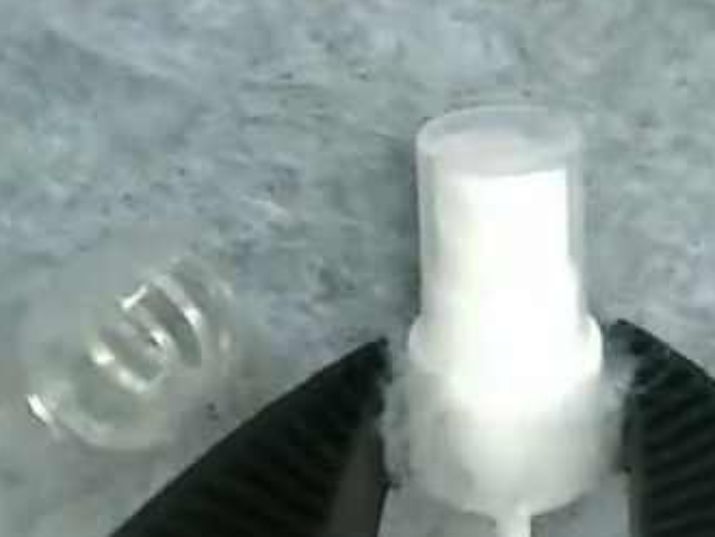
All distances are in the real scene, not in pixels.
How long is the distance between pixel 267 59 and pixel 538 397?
0.159 ft

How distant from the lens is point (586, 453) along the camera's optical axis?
113mm

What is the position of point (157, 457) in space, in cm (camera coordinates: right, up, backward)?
(-2.7, -2.6, -13.8)

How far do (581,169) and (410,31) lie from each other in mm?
25

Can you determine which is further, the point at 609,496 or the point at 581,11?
the point at 609,496

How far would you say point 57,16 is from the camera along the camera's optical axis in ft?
0.36

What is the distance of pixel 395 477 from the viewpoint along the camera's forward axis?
12.8 cm

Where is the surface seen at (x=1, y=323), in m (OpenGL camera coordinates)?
(-0.045, -0.007, -0.130)

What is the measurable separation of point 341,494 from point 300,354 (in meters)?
0.03

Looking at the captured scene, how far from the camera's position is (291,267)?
0.399 ft

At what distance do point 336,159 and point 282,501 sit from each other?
0.04 m

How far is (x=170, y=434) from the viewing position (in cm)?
13.6

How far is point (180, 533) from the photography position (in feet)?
0.33

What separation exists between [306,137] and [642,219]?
1.60 inches

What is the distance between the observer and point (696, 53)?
4.05 inches

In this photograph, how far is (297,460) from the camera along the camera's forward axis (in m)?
0.11

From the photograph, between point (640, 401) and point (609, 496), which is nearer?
point (640, 401)

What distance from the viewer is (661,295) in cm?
11.8

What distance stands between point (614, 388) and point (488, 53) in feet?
0.14

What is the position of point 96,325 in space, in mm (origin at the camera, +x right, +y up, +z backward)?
(-33, -7, -129)
